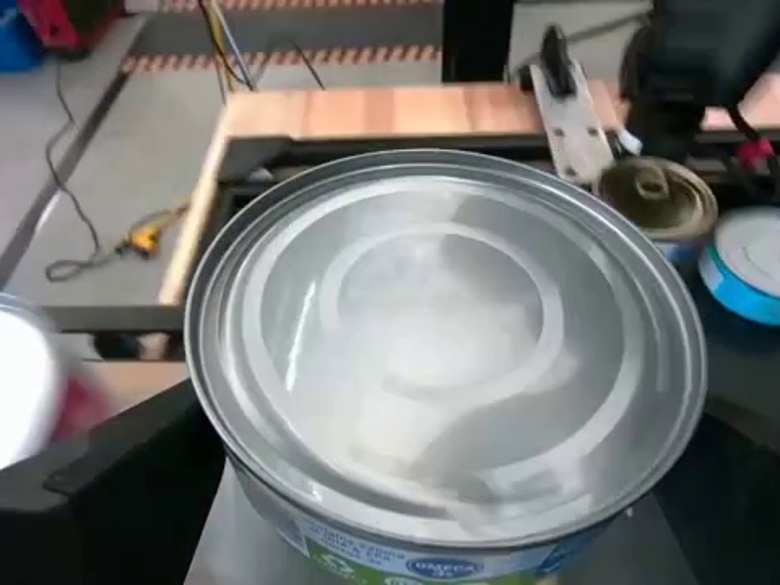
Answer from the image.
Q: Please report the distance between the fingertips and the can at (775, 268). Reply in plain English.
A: Looks like 357 mm.
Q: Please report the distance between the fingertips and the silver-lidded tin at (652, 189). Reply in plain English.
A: Looks like 356 mm.
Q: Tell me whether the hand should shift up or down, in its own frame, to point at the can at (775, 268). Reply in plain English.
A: It's down.
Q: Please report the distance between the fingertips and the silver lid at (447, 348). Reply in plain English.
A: Looks like 26 mm.
